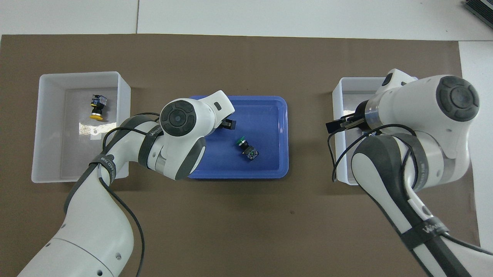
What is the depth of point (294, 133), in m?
0.89
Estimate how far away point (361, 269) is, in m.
0.82
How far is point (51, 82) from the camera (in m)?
0.84
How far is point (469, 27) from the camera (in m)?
0.94
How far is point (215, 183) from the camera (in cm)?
85.9
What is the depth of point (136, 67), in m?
0.90
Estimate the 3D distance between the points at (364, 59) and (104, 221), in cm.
91.2
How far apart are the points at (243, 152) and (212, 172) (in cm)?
11.7
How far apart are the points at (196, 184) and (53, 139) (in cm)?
47.8
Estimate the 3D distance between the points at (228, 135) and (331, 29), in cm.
52.7
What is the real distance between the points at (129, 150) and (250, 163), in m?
0.41
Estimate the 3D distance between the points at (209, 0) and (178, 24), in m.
0.15
